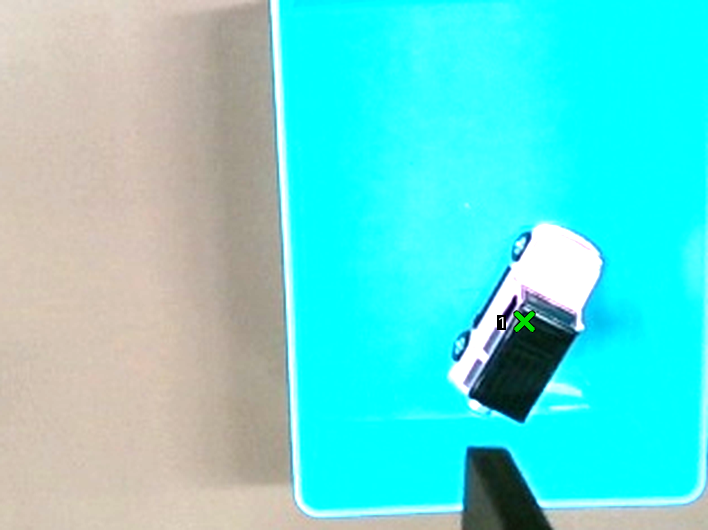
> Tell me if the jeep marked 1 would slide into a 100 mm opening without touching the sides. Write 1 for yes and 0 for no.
1
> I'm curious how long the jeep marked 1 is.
Around 127 mm.
